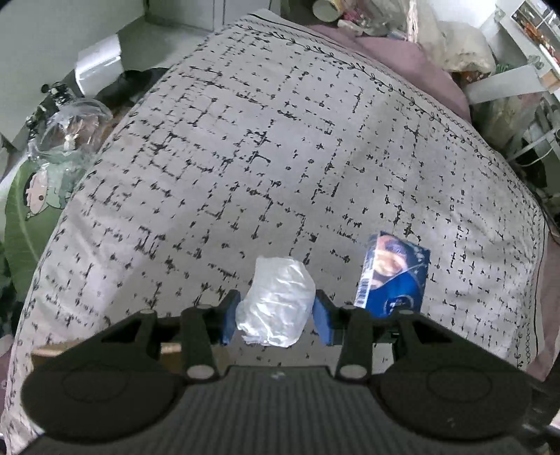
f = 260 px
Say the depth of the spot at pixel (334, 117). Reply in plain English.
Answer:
Estimated at 30.1cm.
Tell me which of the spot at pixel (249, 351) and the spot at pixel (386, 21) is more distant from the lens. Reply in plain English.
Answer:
The spot at pixel (386, 21) lies farther out.
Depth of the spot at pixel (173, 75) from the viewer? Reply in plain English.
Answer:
28.4cm from the camera.
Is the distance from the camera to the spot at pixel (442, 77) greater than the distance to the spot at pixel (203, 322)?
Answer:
yes
